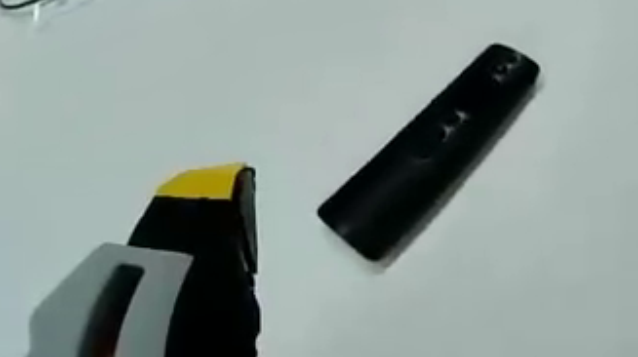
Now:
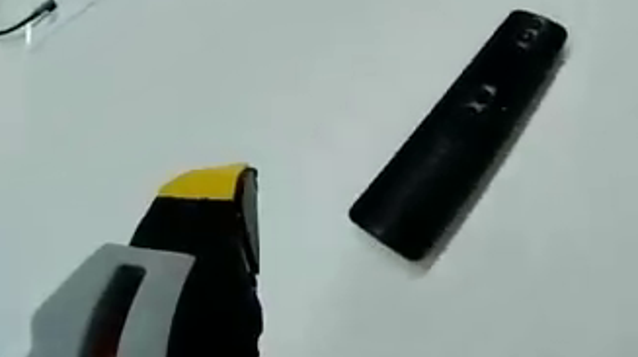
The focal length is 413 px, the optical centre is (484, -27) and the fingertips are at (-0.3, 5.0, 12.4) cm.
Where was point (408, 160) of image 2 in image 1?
[379, 171]
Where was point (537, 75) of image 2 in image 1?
[508, 104]
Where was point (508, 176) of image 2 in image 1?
[472, 191]
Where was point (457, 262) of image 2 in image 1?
[415, 267]
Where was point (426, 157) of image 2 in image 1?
[396, 170]
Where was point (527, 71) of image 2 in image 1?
[499, 100]
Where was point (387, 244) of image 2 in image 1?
[350, 244]
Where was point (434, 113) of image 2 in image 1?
[405, 131]
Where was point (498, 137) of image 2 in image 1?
[465, 156]
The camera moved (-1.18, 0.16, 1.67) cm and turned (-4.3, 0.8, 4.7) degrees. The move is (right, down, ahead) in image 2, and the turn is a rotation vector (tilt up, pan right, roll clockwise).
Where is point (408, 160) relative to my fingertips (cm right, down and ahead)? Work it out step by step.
Match in image 1: (379, 171)
Lens distortion: too large to triangulate
Depth ≈ 16.8 cm
Right of the camera ≈ -3.4 cm
Down from the camera ≈ 8.3 cm
From the fingertips = (right, down, depth) − fingertips = (-3.4, 8.3, 16.8) − (-0.3, 5.0, 12.4) = (-3.1, 3.3, 4.4) cm
Would closing now pinch that exact spot? no
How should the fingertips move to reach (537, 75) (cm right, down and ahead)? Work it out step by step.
Match in image 1: (508, 104)
Lens distortion: small
Corrected for the turn = (508, 104) rotated by (4.3, -0.8, -4.7) degrees = (511, 68)
Disparity in x = 511 − 537 = -26 px
Pixels from centre = 511 − 484 = 27 px
Depth = (focal length × move right − pixels from centre × move ahead) / disparity = (413 × (-1.18) − 27 × 1.67) / (-26) = (-487.34 − 45.09) / (-26) = -532.43 / (-26) = 20.5 cm
Right of the camera ≈ 2.7 cm
Down from the camera ≈ 5.2 cm
From the fingertips = (right, down, depth) − fingertips = (2.7, 5.2, 20.5) − (-0.3, 5.0, 12.4) = (3.0, 0.2, 8.1) cm
Would closing now pinch that exact spot? no
